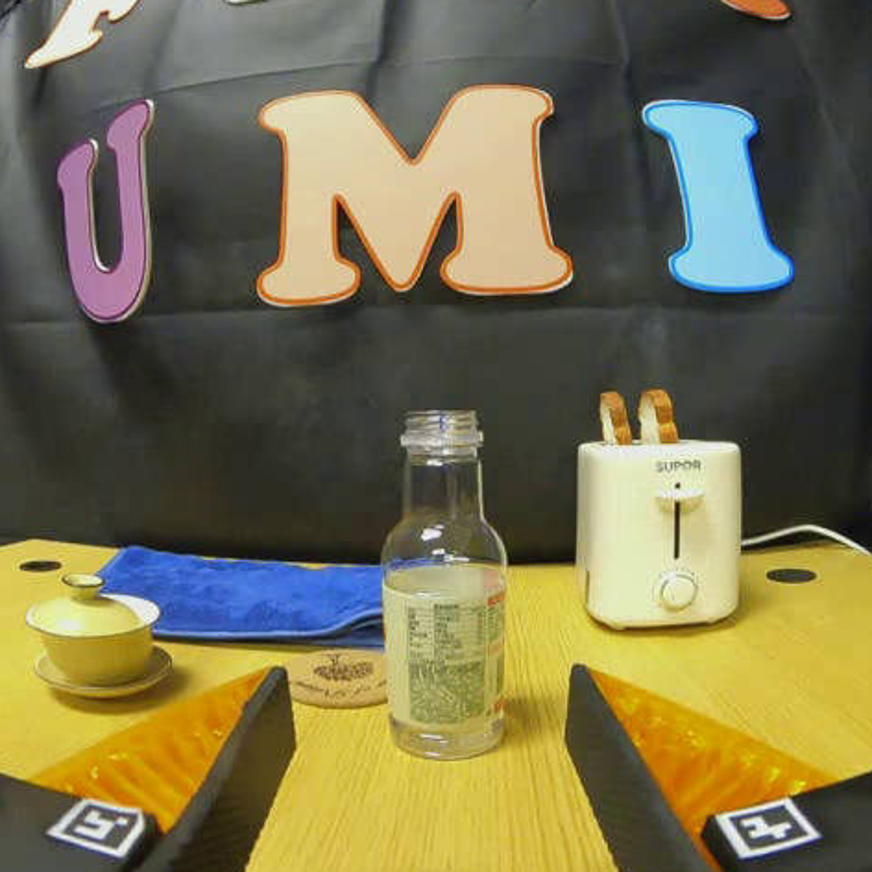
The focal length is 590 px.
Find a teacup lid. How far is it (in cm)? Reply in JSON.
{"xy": [91, 614], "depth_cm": 29.8}
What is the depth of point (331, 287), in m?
0.65
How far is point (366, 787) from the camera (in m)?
0.24
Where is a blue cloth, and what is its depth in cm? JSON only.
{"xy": [230, 599], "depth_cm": 46.9}
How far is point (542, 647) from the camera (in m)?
0.44
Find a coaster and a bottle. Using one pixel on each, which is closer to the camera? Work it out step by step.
Coaster: pixel (337, 678), depth ≈ 37.3 cm
Bottle: pixel (444, 553), depth ≈ 27.2 cm
Depths: 27.2 < 37.3
Closer: bottle
